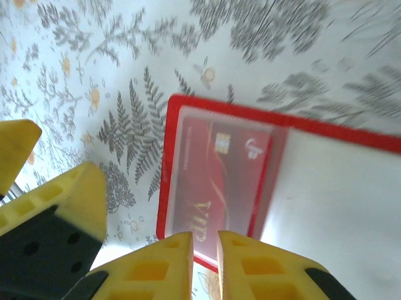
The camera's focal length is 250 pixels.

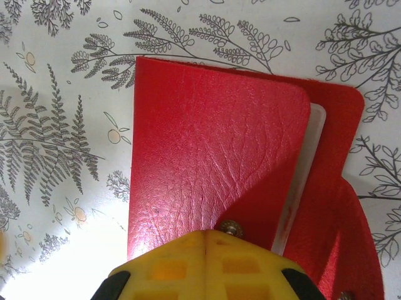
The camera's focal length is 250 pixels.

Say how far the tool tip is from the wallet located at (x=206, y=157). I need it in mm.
~33 millimeters
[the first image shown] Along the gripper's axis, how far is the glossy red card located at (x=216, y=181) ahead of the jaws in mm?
~53 millimeters
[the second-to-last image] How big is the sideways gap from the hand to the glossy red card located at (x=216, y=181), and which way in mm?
7 millimeters right
